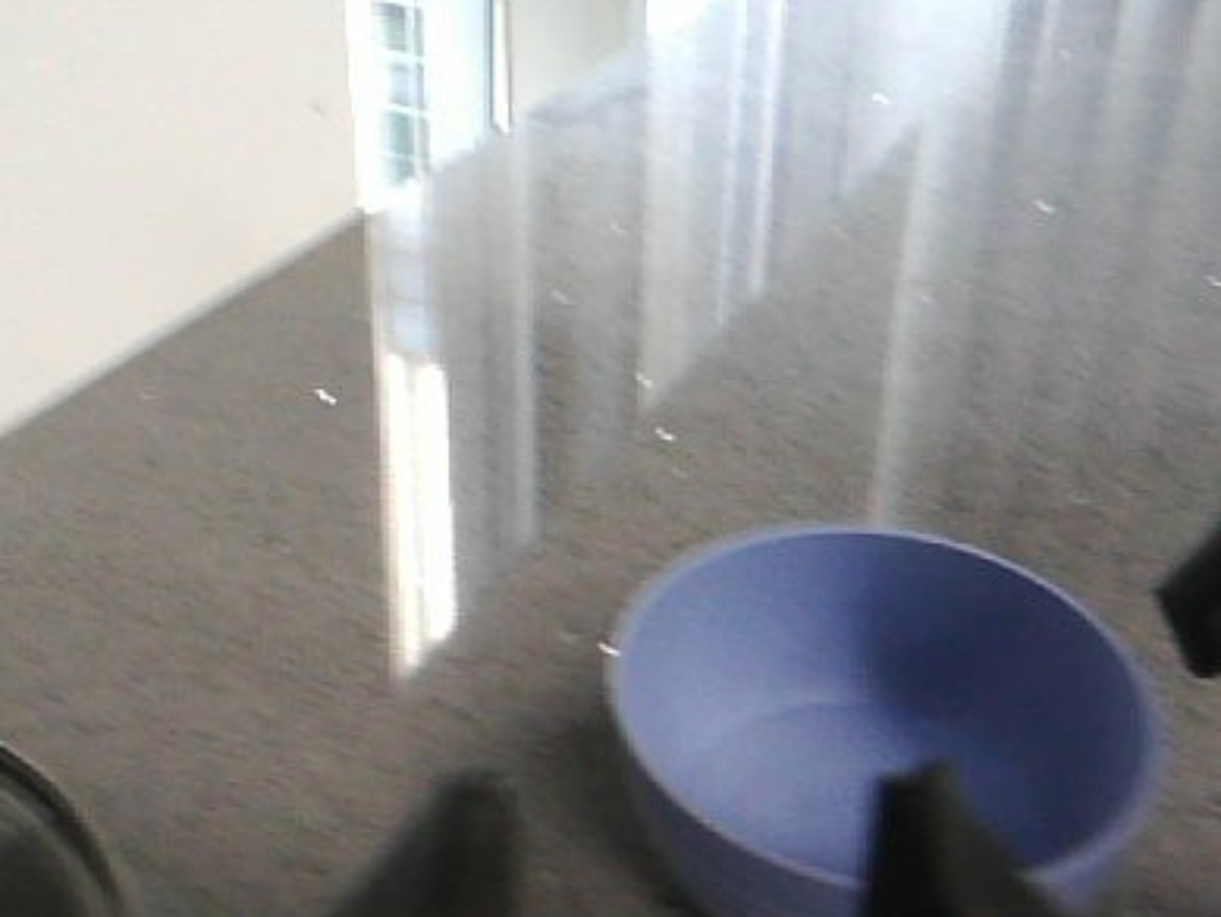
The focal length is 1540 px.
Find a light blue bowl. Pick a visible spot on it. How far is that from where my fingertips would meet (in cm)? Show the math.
Where the fingertips would meet: at (693, 883), depth ≈ 11.6 cm
Light blue bowl: at (798, 664), depth ≈ 48.0 cm
Ahead = object depth - fingertip depth = 48.0 - 11.6 = 36.4 cm
Right of the fingertips ≈ 3.2 cm
Down from the fingertips ≈ 3.6 cm
Distance = √(ahead² + right² + down²) = √(36.4² + 3.2² + 3.6²) = 36.7 cm
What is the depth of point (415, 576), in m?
0.560
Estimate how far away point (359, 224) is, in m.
0.807
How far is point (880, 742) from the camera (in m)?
0.475
